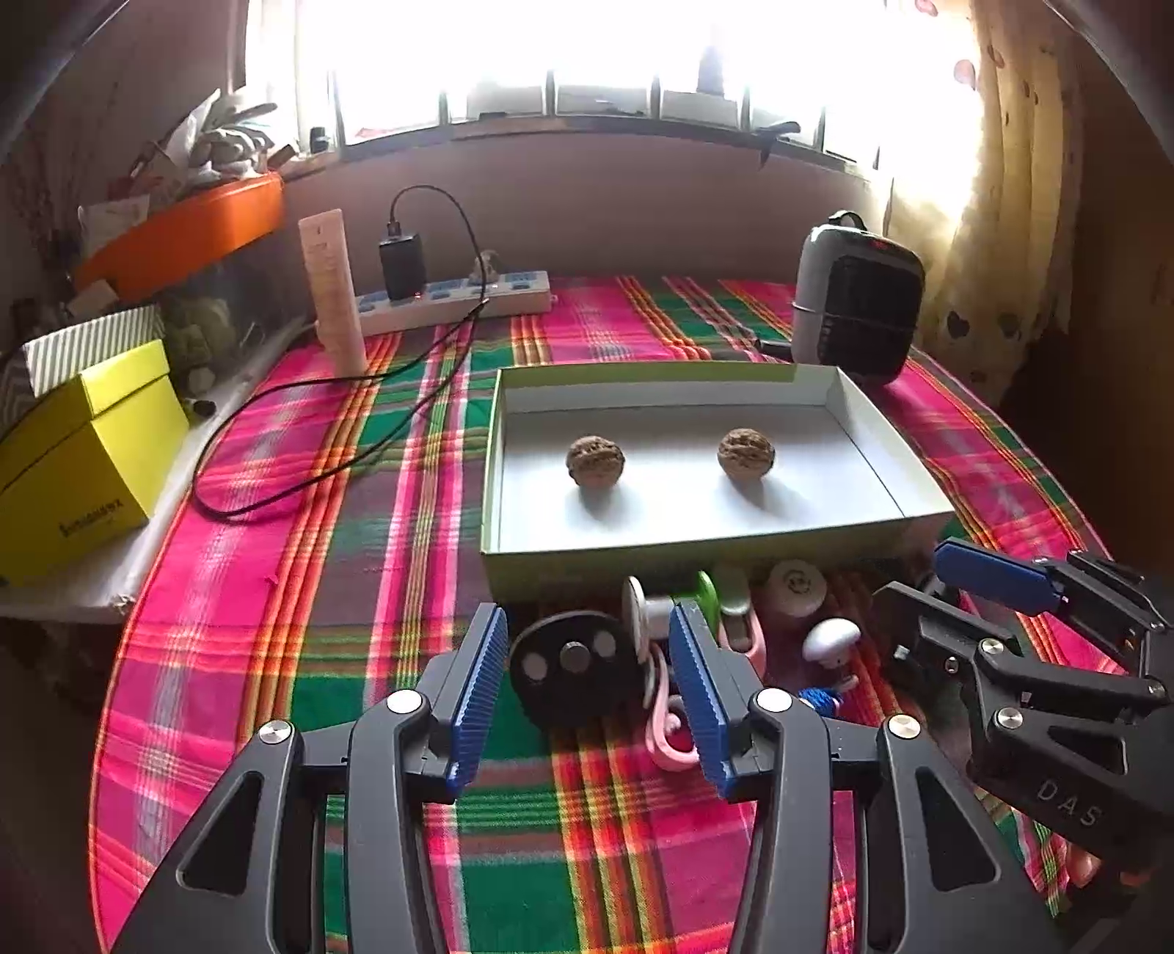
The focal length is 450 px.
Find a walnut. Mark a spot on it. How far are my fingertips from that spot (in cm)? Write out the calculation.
Where the fingertips would meet: at (586, 615), depth ≈ 13.1 cm
Walnut: at (593, 459), depth ≈ 22.5 cm
Forward = object depth − fingertip depth = 22.5 − 13.1 = 9.4 cm
Right of the fingertips ≈ 0.3 cm
Down from the fingertips ≈ -5.4 cm
Distance = √(forward² + right² + down²) = √(9.4² + 0.3² + (-5.4)²) = 10.8 cm
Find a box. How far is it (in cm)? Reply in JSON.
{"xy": [845, 492], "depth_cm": 24.1}
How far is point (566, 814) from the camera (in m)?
0.129
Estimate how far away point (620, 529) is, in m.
0.221
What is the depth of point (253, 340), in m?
0.411
